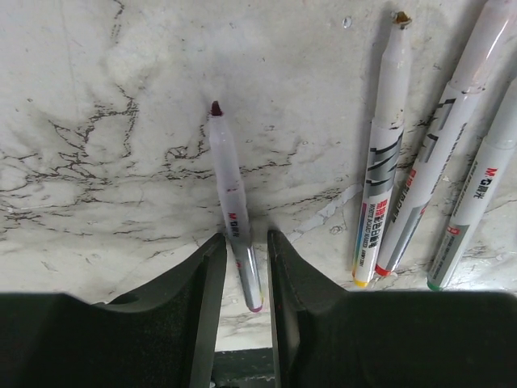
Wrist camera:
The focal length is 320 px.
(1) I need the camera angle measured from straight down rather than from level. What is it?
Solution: roughly 45 deg
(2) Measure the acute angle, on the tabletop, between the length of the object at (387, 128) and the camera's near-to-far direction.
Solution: roughly 7 deg
